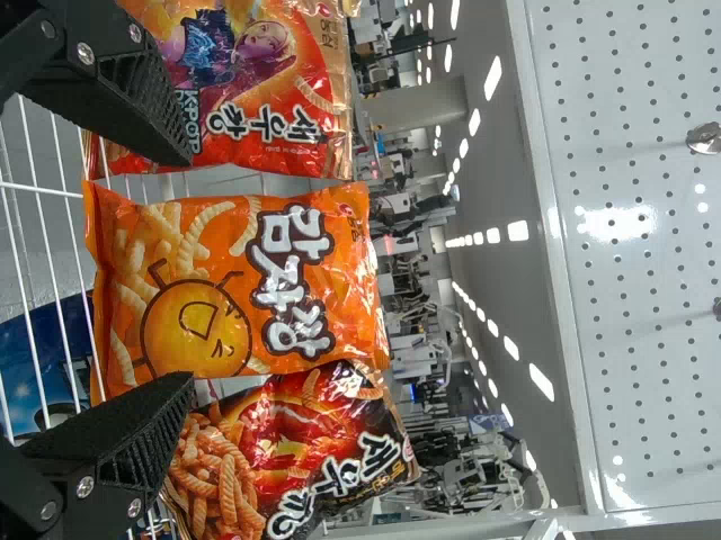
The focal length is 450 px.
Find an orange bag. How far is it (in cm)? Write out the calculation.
Position in the image: (216, 286)
Opposite edges: (95, 289), (374, 261)
Size in pixels = √((374 - 95)² + (289 - 261)²) = 280 px
Actual size ≈ 21.6 cm
Depth = focal length × actual size / size in pixels = 450 × 21.6 / 280 = 34.7 cm
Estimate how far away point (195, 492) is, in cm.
33.5
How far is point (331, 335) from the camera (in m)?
0.357
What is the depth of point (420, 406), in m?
6.112
